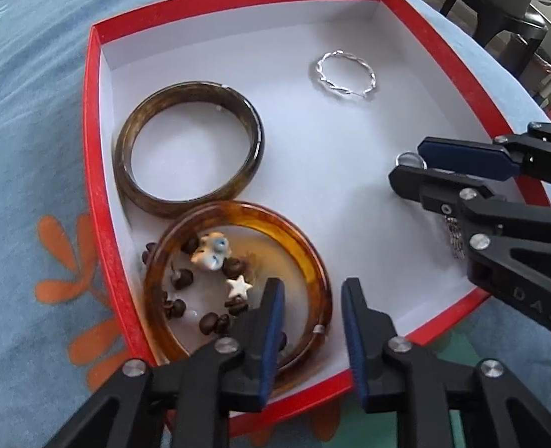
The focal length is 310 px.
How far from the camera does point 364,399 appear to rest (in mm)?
67

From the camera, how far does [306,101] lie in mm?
162

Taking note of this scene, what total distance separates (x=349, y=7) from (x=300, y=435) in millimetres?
256

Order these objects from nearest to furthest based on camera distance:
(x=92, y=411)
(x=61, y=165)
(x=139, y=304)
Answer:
(x=92, y=411) < (x=139, y=304) < (x=61, y=165)

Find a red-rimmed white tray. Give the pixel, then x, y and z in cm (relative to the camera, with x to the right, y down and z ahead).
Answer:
(89, 110), at (-8.4, -4.8, 11.1)

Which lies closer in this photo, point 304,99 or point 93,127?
point 93,127

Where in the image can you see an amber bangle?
[237,284]

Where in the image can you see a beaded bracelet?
(210, 270)

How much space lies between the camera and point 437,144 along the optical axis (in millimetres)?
140

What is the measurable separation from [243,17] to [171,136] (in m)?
0.092

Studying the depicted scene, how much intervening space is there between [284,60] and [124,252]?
0.466 feet

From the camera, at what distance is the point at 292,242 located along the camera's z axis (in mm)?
127

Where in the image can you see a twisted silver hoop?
(346,74)

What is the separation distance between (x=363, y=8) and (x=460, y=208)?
16.9 centimetres

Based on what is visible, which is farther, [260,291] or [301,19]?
[301,19]

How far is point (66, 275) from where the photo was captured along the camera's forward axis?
0.116 meters

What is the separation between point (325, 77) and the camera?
0.547ft

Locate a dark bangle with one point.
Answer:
(187, 147)

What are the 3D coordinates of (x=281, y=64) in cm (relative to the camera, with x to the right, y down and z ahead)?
(0.1, -9.7, 17.0)

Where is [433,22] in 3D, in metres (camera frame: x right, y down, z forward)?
(0.148, -0.197, 0.223)

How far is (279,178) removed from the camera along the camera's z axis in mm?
145

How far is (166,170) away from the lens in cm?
14.1
